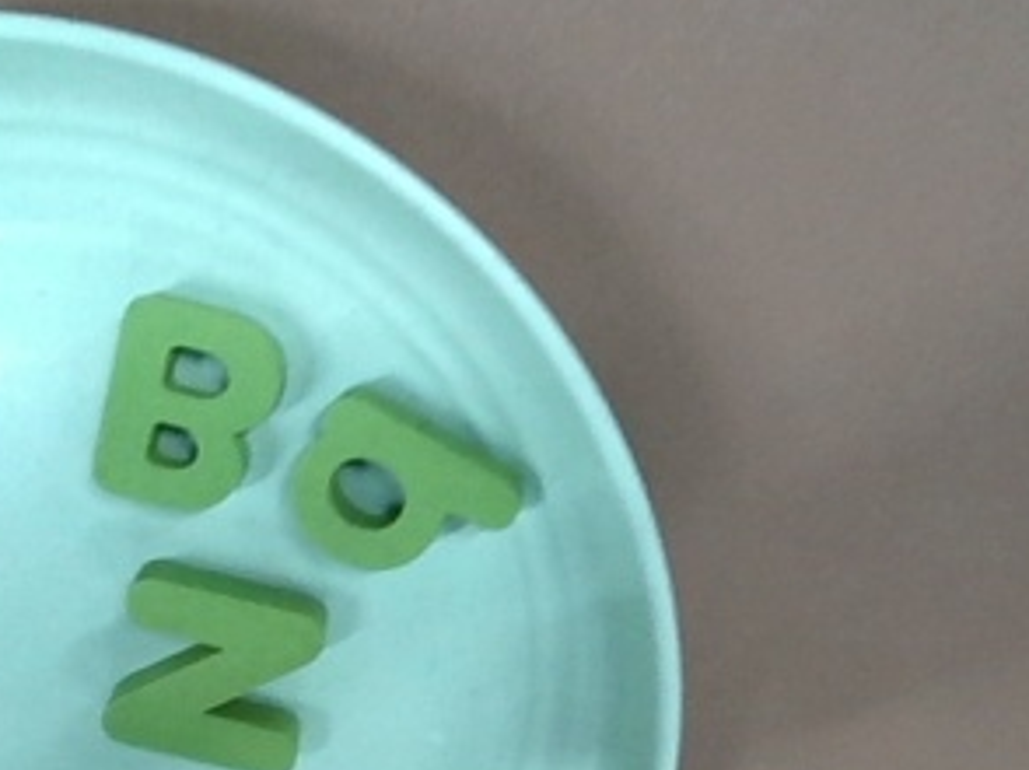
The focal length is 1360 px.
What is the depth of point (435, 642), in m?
0.21
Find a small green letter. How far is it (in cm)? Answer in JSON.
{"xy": [197, 376], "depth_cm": 20.4}
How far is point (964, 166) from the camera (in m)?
0.20
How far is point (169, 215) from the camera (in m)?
0.20
